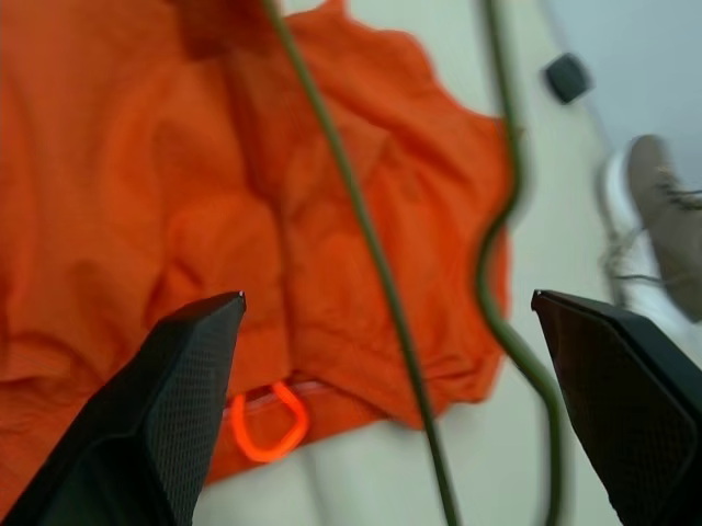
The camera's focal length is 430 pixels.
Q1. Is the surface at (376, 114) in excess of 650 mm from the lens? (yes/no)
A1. No.

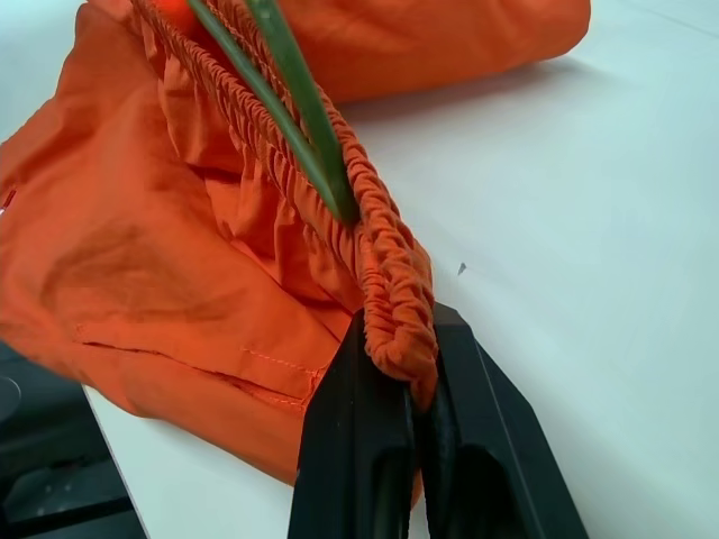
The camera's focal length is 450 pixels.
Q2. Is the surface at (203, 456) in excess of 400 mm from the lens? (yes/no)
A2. No.

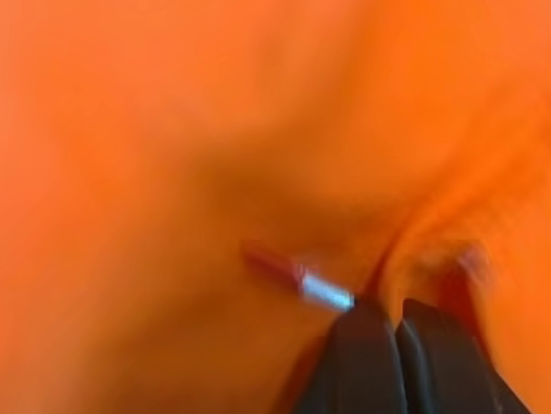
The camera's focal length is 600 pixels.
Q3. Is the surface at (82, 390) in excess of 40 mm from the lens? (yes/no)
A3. Yes.

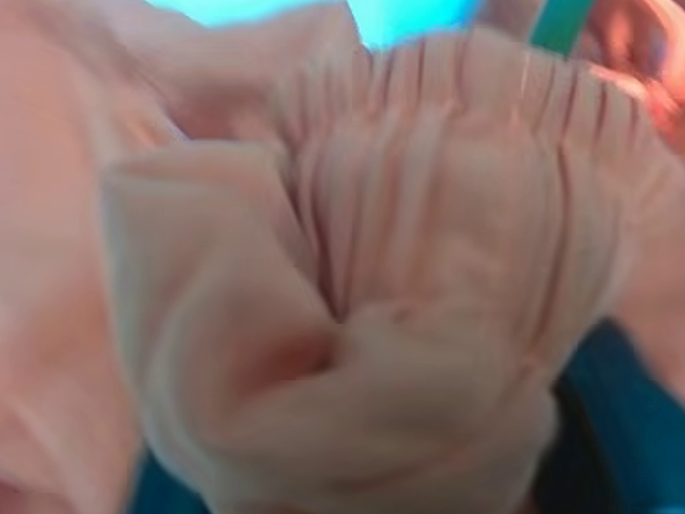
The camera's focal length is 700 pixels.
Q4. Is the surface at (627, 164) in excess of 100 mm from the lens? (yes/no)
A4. No.

